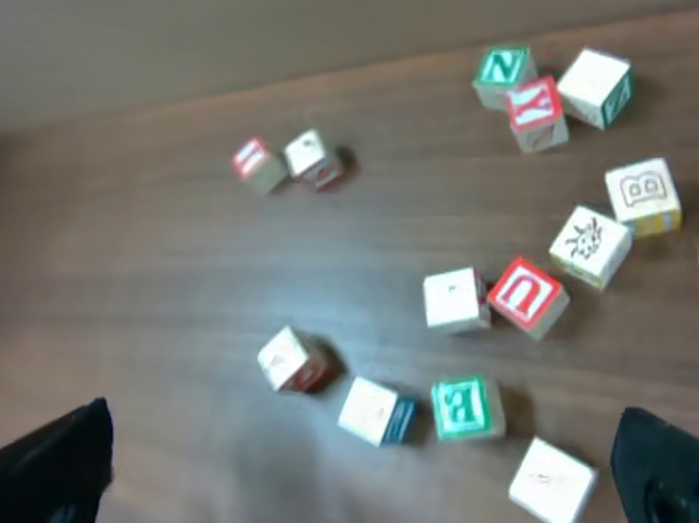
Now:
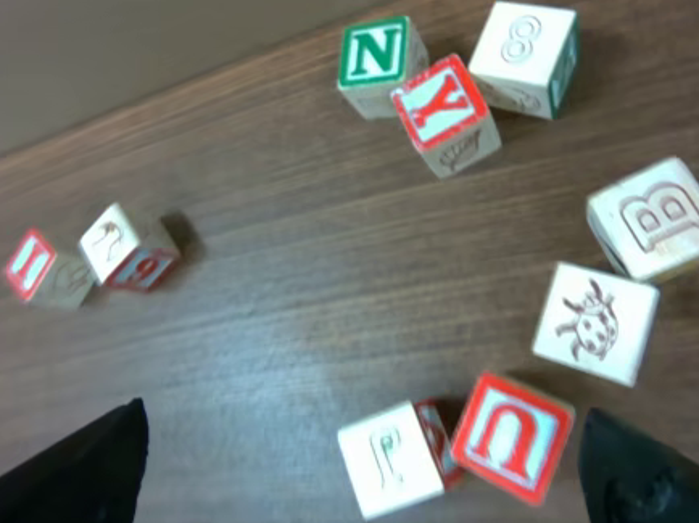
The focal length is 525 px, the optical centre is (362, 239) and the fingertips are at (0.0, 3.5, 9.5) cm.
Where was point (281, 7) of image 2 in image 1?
[450, 26]
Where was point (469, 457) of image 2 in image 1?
[497, 301]
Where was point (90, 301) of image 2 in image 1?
[279, 190]
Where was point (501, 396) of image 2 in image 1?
[524, 271]
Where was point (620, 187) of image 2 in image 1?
[625, 169]
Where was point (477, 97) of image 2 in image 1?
[557, 105]
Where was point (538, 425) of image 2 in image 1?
[541, 288]
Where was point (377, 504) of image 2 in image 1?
[438, 318]
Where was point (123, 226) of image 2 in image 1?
[316, 143]
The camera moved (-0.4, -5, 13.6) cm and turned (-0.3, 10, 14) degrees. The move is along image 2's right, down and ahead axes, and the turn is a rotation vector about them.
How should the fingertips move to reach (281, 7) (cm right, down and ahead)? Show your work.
Match in image 1: (450, 26)
Lens distortion: small
With the camera's turn undone = (450, 26) rotated by (0.3, -10, -14) degrees = (304, 20)
Disparity in x = 304 - 281 = 23 px
Pixels from centre = 304 - 362 = -58 px
Depth = (focal length × move right - pixels from centre × move ahead) / disparity = (525 × (-0.4) - (-58) × 13.6) / 23 = (-210 - (-788.8)) / 23 = 578.8 / 23 = 25.2 cm
Right of the camera ≈ -3.9 cm
Down from the camera ≈ -11.3 cm
Offset = (right, down, depth) - fingertips = (-3.9, -11.3, 25.2) - (0.0, 3.5, 9.5) = (-3.9, -14.8, 15.7) cm
Between the fingers? no
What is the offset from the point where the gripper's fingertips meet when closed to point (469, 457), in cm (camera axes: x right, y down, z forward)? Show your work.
Match in image 1: (497, 301)
Lens distortion: small
With the camera's turn undone = (497, 301) rotated by (0.3, -10, -14) degrees = (414, 274)
Disparity in y = 274 - 457 = -183 px
Pixels from centre = 274 - 239 = 35 px
Depth = (focal length × move down - pixels from centre × move ahead) / disparity = (525 × (-5) - 35 × 13.6) / (-183) = (-2625 - 476) / (-183) = -3101 / (-183) = 16.9 cm
Right of the camera = (x - centre x) × depth / focal length = (469 - 362) × 16.9 / 525 = 3.4 cm
Down from the camera = (y - centre y) × depth / focal length = (457 - 239) × 16.9 / 525 = 7.0 cm
Offset = (right, down, depth) - fingertips = (3.4, 7.0, 16.9) - (0.0, 3.5, 9.5) = (3.4, 3.5, 7.4) cm
Between the fingers? no
